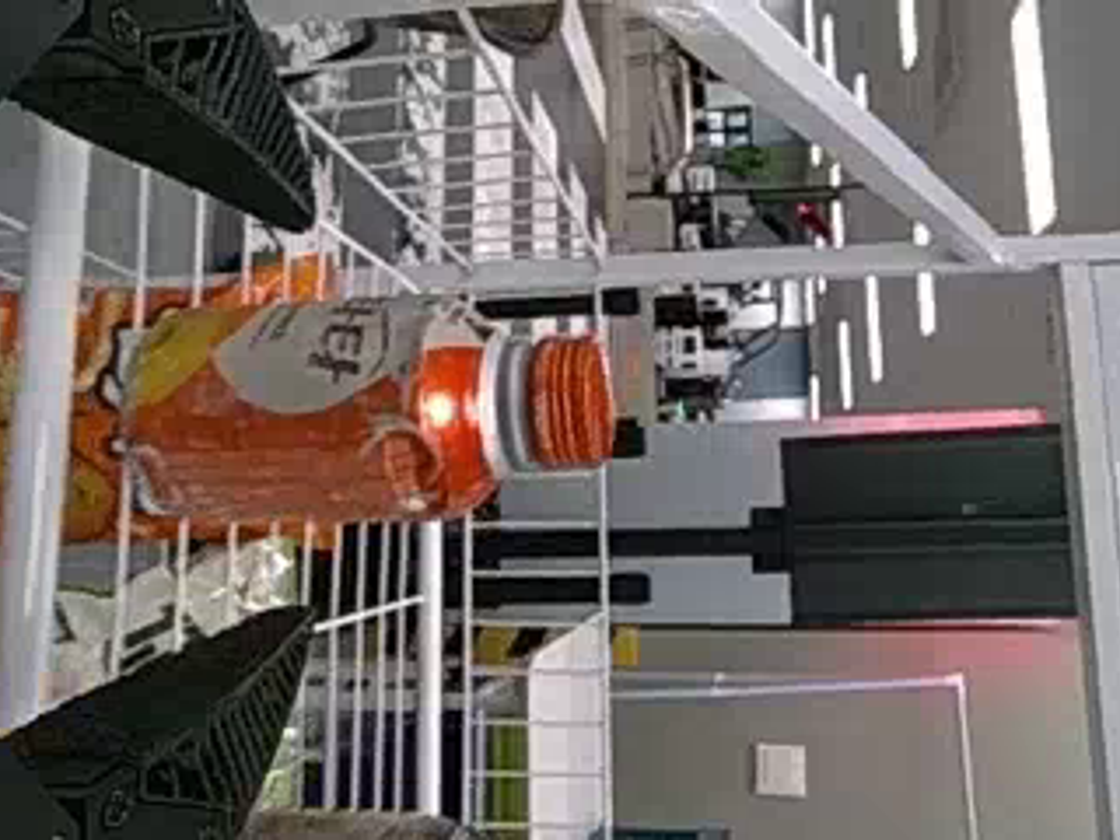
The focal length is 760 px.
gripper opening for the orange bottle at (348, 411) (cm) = 5.9
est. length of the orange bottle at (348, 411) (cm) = 12.9
